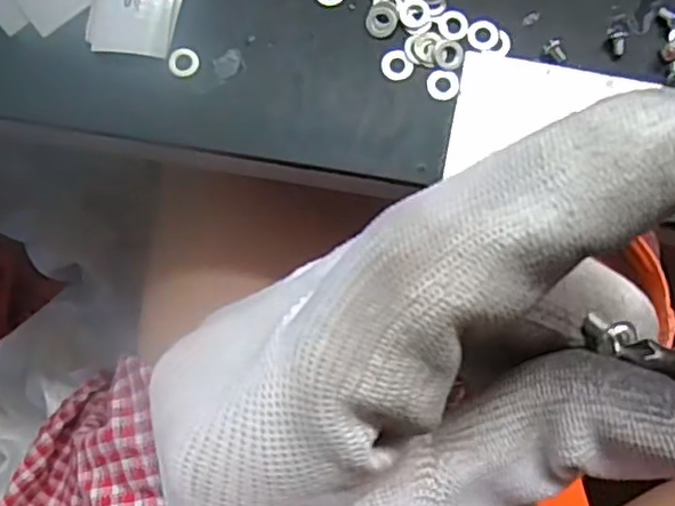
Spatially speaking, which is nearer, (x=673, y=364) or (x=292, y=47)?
(x=673, y=364)

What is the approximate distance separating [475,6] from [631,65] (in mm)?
64

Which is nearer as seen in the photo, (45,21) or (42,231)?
(45,21)

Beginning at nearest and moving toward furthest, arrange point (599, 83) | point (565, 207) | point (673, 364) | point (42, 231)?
point (565, 207) < point (673, 364) < point (599, 83) < point (42, 231)

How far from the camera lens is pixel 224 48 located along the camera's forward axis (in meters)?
0.284

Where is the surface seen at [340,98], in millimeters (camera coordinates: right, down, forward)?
(1, -59, 279)

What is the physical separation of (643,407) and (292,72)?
0.674 feet

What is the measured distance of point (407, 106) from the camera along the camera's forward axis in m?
0.275

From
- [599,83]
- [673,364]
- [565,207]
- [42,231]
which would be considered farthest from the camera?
[42,231]

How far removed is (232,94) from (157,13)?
0.043 meters

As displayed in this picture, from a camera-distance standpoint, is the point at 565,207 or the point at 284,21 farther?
the point at 284,21

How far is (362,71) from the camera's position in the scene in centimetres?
28.0

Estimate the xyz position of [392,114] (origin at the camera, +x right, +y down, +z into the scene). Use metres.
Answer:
(0.021, -0.053, 0.275)

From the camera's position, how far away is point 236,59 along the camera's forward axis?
284 millimetres

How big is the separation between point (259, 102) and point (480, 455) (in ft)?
0.633

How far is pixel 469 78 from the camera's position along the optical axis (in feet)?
0.896

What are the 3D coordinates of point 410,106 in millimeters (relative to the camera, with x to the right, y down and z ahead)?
(28, -56, 275)

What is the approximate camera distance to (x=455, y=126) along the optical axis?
268 mm

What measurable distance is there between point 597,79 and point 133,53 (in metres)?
0.178

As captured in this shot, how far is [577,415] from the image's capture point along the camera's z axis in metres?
0.115

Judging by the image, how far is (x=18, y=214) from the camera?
1.636 ft

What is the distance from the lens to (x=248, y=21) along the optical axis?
286 millimetres
